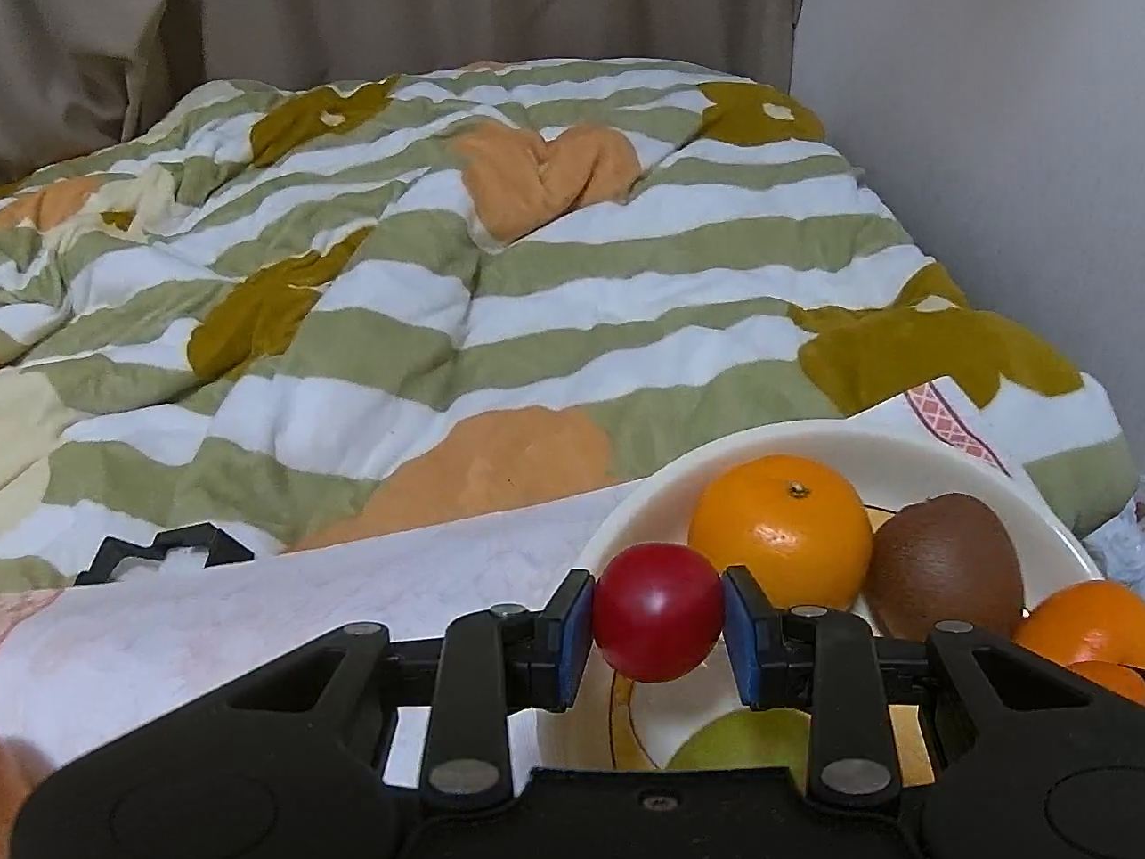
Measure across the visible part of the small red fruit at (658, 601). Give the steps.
Physical size ≈ 3.1 cm
Endpoints: (658, 543), (658, 683)
Size in the image = 683 - 543 = 140 px
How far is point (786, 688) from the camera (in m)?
0.107
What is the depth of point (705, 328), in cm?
52.0
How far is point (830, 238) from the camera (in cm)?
66.4
